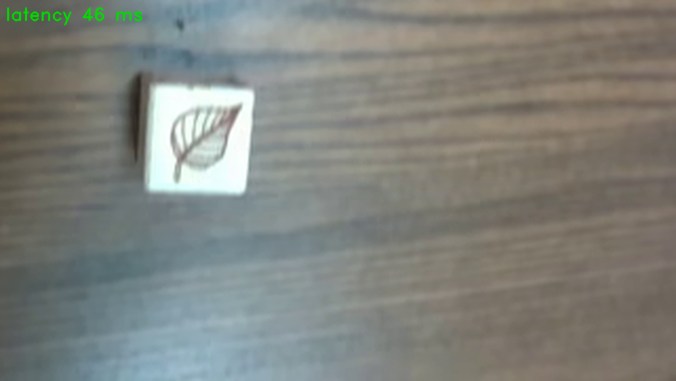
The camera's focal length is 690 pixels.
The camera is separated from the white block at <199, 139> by 18.7 cm.
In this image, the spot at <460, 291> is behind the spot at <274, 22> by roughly 5.2 cm.
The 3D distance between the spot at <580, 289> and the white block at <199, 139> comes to 17.2 cm.
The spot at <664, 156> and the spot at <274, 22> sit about 15.9 cm from each other.
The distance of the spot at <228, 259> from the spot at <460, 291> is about 9.0 cm.
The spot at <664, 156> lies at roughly 28.0 cm from the camera.
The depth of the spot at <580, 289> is 28.5 cm.
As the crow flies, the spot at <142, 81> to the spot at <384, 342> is 13.2 cm.
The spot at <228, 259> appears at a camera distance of 23.3 cm.
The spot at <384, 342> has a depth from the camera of 26.2 cm.
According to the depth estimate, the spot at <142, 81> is 20.5 cm from the camera.
